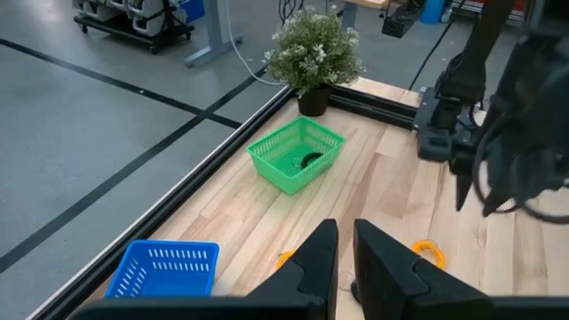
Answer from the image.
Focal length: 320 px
In which direction and by how much should the end effector translate sideways to align with the blue basket at [164, 267]? [m] Count right as positive.
Answer:
-0.220
In which direction and by how much should the end effector translate sideways to align with the orange spring keychain at [425, 245]? [m] Use signs: + is right.
Answer:
0.160
Given the gripper's current pointing direction, how far ahead of the fingertips is the blue basket at [164, 267]? [m]
Answer:
0.269
vertical distance from gripper axis to the orange spring keychain at [425, 245] (tool frame)? [m] Positive means up.
Answer:
-0.214
